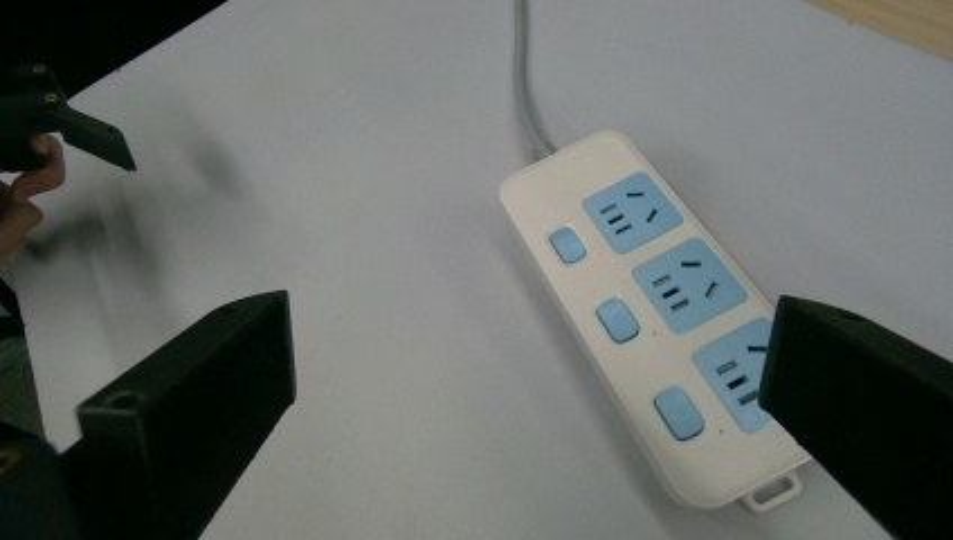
What is the longest measurement of the strip at x=652, y=304, in centimeters? Digits only.
=> 17.6
Tell me if the strip at x=652, y=304 would slide into a 17 cm opening without touching the sides. Yes or no?
=> yes
What's the range from the camera to the strip at x=652, y=304, in centimeters? Digits only.
=> 20.1
